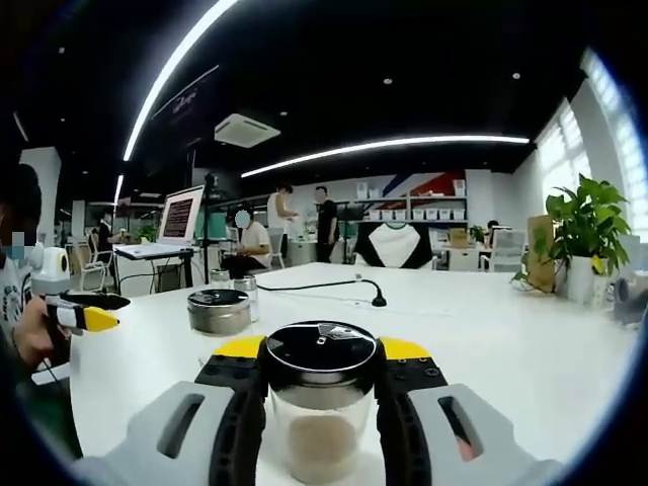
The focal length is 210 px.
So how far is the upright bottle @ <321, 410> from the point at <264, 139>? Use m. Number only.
3.64
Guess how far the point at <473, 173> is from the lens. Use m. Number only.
3.67
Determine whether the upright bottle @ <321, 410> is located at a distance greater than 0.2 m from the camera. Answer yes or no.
no
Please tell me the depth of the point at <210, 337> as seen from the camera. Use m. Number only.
0.13
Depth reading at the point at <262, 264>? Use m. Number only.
2.29
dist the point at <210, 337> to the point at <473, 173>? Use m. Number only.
5.17
